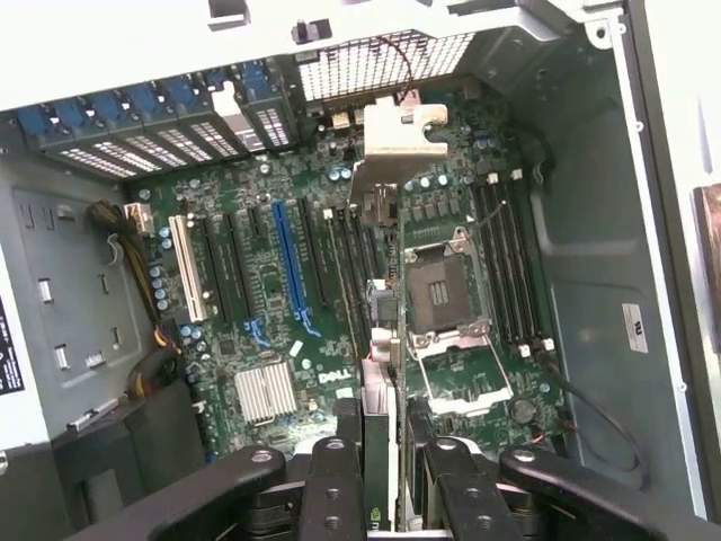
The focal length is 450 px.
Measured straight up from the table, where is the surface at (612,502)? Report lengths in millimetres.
143 mm
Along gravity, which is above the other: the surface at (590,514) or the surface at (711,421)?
the surface at (590,514)
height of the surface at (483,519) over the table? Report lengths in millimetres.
149 mm
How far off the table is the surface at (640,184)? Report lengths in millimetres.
0 mm
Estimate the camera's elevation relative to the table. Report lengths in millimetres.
221 mm
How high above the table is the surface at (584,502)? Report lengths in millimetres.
140 mm
